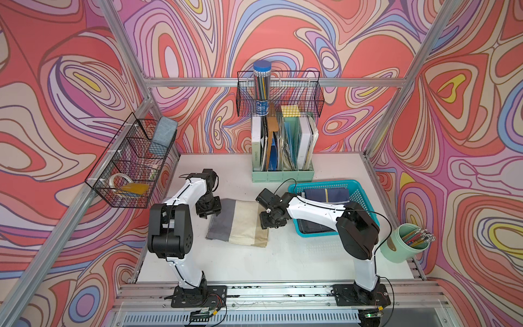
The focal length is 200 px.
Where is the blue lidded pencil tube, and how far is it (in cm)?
(262, 69), 73.3 cm
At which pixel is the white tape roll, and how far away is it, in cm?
(111, 185), 66.4 cm
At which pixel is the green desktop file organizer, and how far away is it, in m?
(282, 149), 0.948 m
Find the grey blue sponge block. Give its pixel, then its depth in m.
(166, 128), 0.822 m
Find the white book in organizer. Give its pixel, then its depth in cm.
(306, 132), 95.3 cm
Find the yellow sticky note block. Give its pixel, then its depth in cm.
(287, 110), 93.1 cm
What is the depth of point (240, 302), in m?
0.739
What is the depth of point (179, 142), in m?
1.195
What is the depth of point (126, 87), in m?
0.812
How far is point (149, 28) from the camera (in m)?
0.763
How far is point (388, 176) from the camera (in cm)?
107.1
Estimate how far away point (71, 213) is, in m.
0.565
